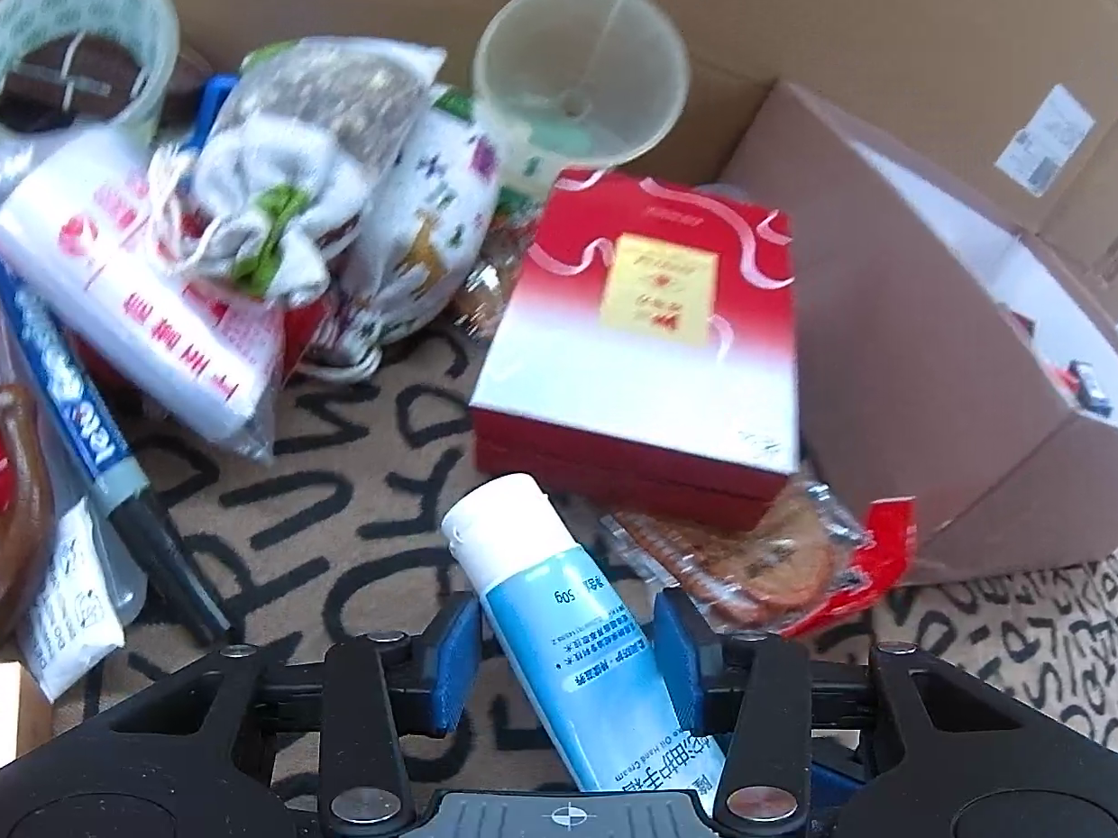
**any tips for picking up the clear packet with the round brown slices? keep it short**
grip gently, slices may break

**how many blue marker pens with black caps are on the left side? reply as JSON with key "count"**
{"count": 1}

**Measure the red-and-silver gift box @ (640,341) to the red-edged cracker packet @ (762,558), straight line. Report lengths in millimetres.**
The straight-line distance between the red-and-silver gift box @ (640,341) and the red-edged cracker packet @ (762,558) is 87 mm.

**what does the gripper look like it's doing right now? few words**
lining up to grasp the blue tube

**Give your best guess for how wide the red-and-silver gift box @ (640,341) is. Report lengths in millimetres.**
Side to side, the width of the red-and-silver gift box @ (640,341) is about 103 mm.

